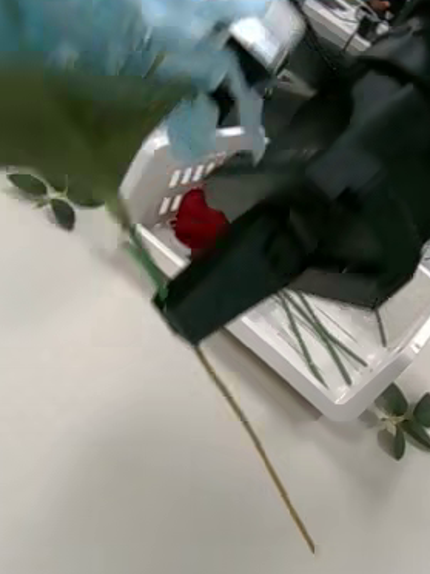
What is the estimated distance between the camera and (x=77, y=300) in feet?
2.030

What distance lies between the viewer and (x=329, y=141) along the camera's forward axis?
0.754 ft

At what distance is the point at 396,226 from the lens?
21.4cm

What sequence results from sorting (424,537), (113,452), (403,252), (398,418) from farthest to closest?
1. (398,418)
2. (424,537)
3. (113,452)
4. (403,252)

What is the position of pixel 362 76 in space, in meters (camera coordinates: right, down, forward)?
(0.061, -0.087, 0.255)

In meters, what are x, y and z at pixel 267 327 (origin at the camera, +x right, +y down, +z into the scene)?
(0.062, 0.049, 0.714)

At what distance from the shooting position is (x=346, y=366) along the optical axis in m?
0.725

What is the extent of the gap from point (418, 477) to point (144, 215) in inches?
17.52

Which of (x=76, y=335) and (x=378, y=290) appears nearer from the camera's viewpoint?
(x=378, y=290)

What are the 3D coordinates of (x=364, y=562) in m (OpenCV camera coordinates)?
(0.136, 0.252, 0.521)

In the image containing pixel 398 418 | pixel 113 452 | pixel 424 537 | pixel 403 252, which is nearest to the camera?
pixel 403 252

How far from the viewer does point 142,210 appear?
0.747 metres

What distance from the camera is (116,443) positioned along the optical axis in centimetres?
50.6

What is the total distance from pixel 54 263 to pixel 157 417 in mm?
208

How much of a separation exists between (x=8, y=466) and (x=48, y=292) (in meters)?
0.205

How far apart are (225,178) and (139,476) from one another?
311 millimetres

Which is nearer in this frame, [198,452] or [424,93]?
[424,93]

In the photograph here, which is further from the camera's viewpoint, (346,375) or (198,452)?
(346,375)

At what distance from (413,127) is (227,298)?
97mm

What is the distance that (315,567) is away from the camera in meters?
0.494

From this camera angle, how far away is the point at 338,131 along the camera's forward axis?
0.235m

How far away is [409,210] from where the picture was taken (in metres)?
0.239

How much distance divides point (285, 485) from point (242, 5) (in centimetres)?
44.1
